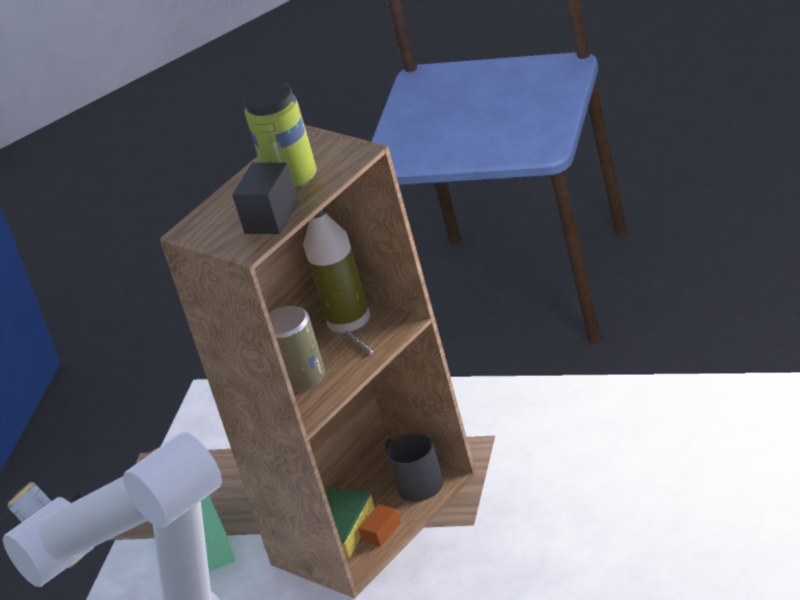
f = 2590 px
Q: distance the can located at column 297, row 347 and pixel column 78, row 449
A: About 183 cm apart.
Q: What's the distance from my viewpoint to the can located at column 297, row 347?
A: It's about 377 cm away.
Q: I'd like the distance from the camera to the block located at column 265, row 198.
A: Roughly 357 cm.
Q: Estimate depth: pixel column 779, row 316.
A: It's 533 cm away.
